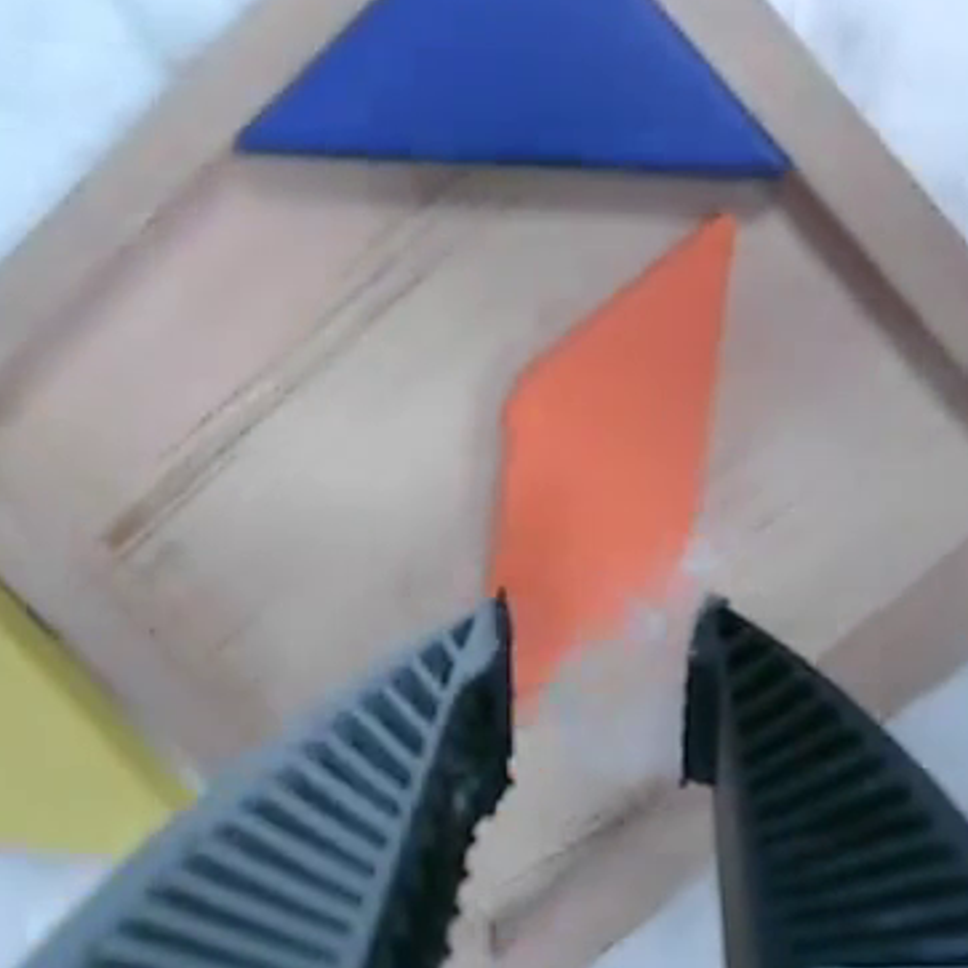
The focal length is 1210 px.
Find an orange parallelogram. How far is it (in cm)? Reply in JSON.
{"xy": [609, 430], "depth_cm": 15.0}
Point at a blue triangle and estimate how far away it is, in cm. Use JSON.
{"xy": [513, 57], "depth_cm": 13.4}
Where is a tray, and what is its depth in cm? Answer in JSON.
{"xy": [916, 268], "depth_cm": 14.1}
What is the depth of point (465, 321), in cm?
14.8
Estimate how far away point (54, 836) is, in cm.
16.8
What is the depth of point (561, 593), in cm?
15.7
